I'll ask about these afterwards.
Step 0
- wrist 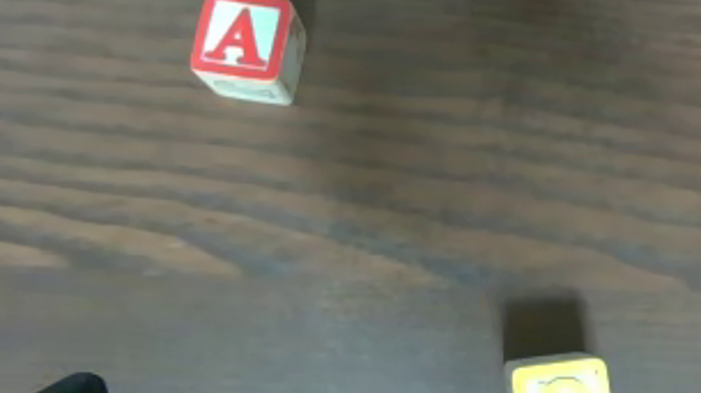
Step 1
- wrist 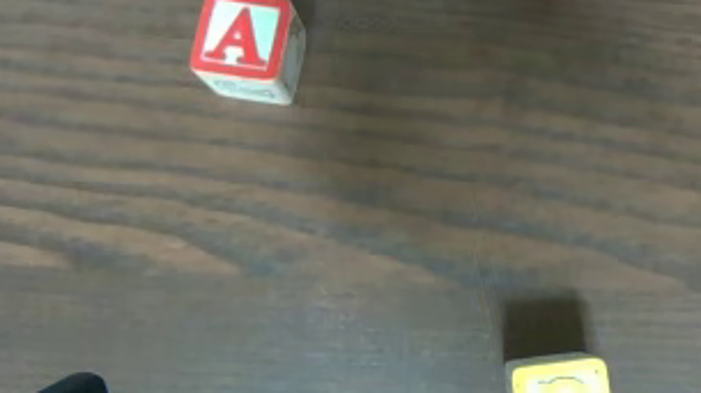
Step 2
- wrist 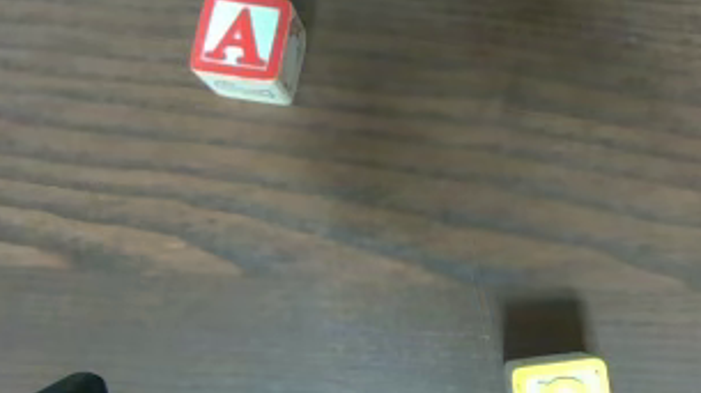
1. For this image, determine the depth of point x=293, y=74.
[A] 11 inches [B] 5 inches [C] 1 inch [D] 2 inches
A
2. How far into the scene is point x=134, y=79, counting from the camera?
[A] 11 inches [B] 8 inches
A
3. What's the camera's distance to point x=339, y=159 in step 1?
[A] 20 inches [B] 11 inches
B
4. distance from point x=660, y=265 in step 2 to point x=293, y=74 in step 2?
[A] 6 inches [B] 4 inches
A
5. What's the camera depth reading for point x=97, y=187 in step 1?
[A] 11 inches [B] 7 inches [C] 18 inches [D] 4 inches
A
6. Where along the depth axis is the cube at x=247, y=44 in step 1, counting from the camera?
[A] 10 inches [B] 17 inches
A
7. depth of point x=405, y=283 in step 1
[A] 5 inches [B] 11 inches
B
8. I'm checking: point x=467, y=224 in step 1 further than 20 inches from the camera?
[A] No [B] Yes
A
